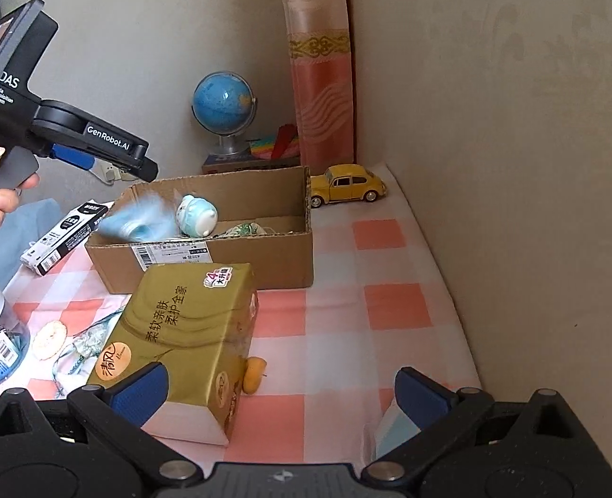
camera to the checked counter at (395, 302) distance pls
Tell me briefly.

Depth: 0.316 m.

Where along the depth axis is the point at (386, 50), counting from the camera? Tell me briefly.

0.492 m, roughly.

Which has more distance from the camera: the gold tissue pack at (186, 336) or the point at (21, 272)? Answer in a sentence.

The farther one is the point at (21, 272).

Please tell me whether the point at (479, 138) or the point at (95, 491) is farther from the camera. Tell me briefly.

Farther: the point at (479, 138)

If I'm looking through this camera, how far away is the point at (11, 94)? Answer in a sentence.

The camera is 0.144 m from the point at (11, 94).

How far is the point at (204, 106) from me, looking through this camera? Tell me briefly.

1.025 m, roughly.

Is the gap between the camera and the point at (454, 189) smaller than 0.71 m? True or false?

true

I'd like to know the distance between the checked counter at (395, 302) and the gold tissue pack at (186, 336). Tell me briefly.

Close to 0.188 m.

